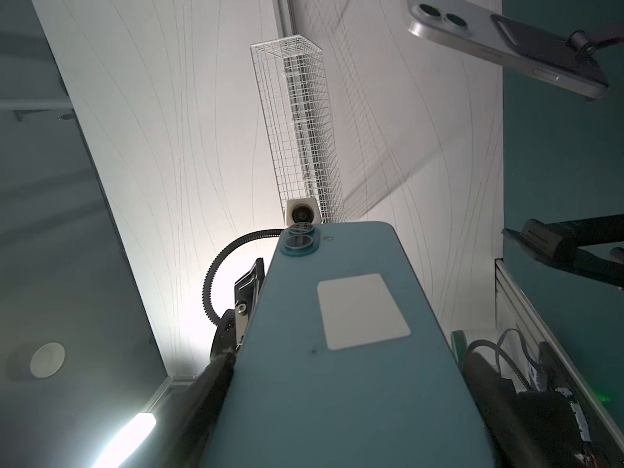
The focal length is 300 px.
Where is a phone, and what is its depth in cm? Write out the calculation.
Location: (443, 19)
Opposite edges: (403, 3), (606, 80)
Span in the image = sqrt((606 - 403)^2 + (80 - 3)^2) = 217 px
Real span ≈ 14.5 cm
Distance = focal length * real span / span in the image = 300 * 14.5 / 217 = 20.0 cm
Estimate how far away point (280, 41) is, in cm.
55.5
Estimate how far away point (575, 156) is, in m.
0.345
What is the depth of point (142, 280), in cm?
82.3
